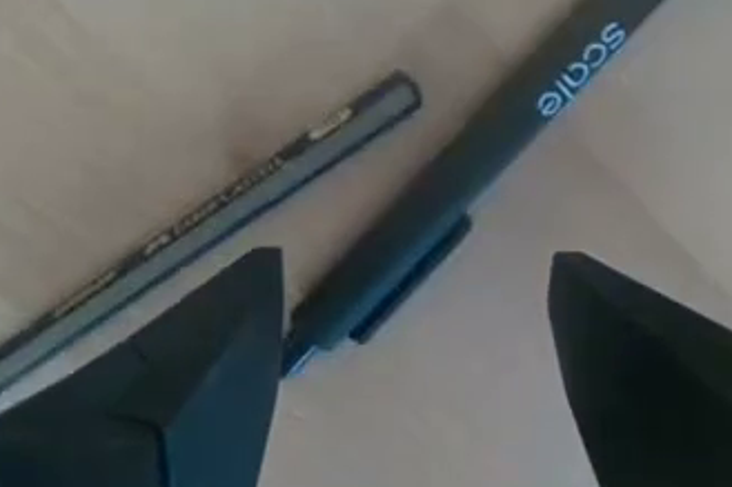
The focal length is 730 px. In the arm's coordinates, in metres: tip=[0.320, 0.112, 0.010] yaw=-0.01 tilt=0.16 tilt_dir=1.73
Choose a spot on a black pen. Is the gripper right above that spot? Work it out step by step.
Black pen: pixel (419, 227)
Where the gripper would land: (422, 260)
Error right in the image ≈ -0.001 m
Error up in the image ≈ 0.005 m
Image right, in the arm's axes = (cos(yaw), sin(yaw)) = (cos(-0.01), sin(-0.01)) = (1.000, -0.010)
Image up, in the arm's axes = (-sin(yaw), cos(yaw)) = (0.010, 1.000)
Move = error right × image right + error up × image up = -0.001 × (1.000, -0.010) + 0.005 × (0.010, 1.000) = (-0.001, 0.005) m
Goal = tip + move = (0.320, 0.112) + (-0.001, 0.005) = (0.319, 0.117) m
Length of the move = √((-0.001)² + 0.005²) = 0.005 m
Lined up (within 0.02 m)? 0.005 < 0.02, so yes
